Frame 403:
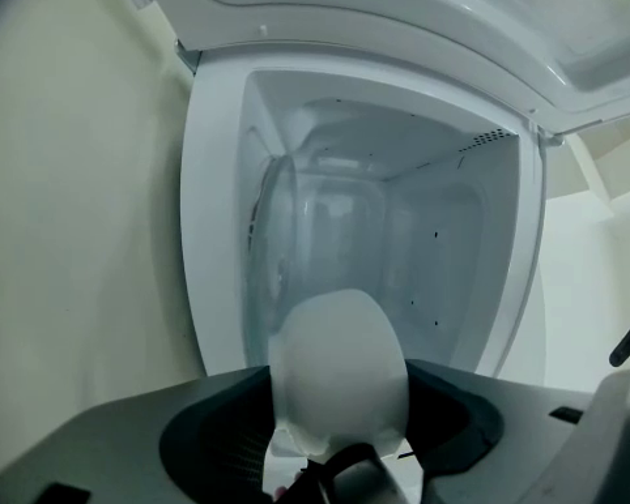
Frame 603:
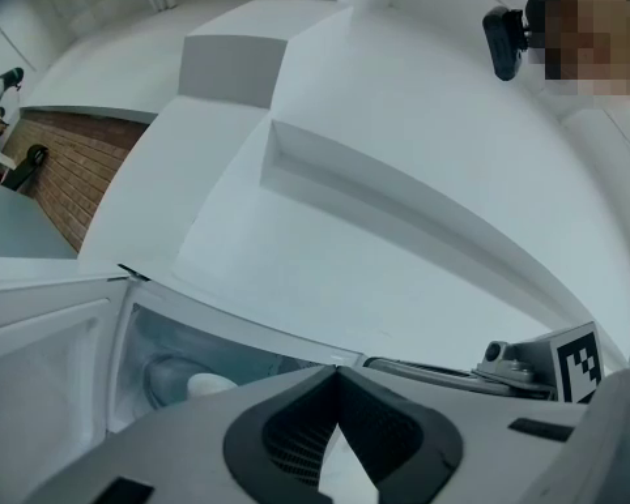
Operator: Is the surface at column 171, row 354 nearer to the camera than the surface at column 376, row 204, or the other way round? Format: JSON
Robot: {"estimate": "surface at column 171, row 354"}
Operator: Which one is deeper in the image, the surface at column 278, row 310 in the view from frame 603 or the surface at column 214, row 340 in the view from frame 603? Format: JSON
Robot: {"estimate": "surface at column 278, row 310 in the view from frame 603"}
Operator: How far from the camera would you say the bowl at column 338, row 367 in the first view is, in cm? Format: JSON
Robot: {"estimate_cm": 6.5}
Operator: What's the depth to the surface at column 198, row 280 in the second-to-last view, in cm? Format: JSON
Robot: {"estimate_cm": 9.3}
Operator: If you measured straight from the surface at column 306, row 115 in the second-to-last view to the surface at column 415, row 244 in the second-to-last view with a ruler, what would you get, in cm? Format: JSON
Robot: {"estimate_cm": 22.1}
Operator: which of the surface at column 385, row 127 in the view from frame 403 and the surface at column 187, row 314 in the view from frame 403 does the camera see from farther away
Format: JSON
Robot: {"estimate": "surface at column 385, row 127 in the view from frame 403"}
